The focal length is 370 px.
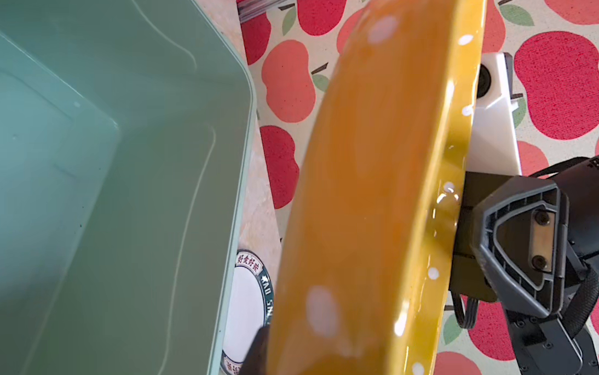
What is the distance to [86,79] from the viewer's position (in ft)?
1.339

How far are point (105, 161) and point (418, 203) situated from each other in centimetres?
46.6

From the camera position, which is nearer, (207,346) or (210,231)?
(207,346)

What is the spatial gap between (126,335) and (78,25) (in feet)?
0.900

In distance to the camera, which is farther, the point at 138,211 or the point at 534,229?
the point at 138,211

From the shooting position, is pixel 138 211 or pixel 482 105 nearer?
pixel 482 105

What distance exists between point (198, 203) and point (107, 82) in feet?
0.597

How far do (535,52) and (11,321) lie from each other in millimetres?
824

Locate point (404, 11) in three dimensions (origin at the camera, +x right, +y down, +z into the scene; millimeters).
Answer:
(18, -29, 60)

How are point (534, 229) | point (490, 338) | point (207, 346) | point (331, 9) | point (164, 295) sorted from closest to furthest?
point (534, 229) < point (207, 346) < point (164, 295) < point (490, 338) < point (331, 9)

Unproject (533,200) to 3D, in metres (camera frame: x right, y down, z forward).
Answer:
(0.119, 0.006, 0.184)

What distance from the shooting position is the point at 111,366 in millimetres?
307

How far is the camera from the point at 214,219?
341mm

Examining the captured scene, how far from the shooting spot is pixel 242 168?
0.363m

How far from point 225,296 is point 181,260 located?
0.053m

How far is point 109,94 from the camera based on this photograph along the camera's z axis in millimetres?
423

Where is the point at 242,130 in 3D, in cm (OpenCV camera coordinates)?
(-5.9, -5.8, 38.7)

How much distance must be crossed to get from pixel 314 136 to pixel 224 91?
36.8 centimetres

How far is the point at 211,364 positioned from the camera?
0.279 m

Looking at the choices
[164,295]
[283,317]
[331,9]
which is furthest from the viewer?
[331,9]

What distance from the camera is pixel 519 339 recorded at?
0.981ft

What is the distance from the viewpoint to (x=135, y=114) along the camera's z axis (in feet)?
1.452

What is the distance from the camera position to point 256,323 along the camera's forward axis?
0.672 m
